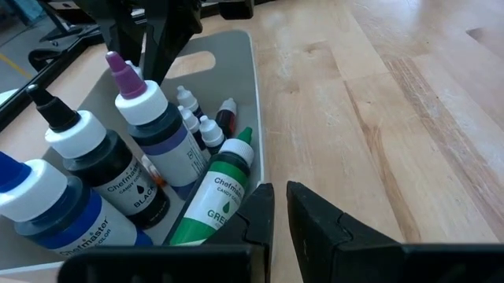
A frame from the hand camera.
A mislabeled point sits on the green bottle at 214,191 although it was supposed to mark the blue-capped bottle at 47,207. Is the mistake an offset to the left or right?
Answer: Right
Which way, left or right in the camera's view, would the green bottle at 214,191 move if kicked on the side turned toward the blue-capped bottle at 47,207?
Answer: Right
